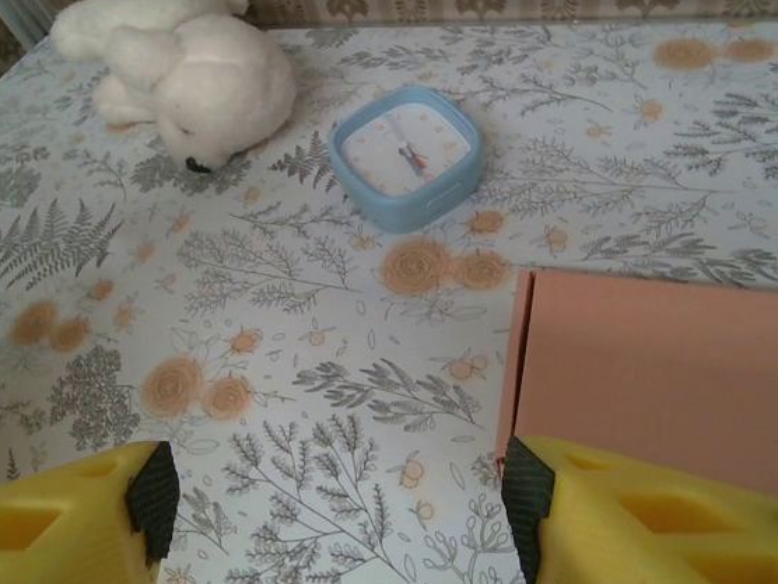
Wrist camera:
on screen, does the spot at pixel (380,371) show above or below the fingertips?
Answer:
Above.
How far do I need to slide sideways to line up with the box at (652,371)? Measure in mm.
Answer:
Right: 138 millimetres.
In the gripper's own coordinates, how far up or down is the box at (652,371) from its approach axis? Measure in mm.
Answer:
Down: 73 millimetres.
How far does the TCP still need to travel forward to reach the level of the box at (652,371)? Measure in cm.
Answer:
12 centimetres.
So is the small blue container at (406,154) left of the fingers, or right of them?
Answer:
Right.
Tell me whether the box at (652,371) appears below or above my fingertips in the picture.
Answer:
Above.
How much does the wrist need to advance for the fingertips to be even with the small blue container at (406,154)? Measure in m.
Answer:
0.29 metres.
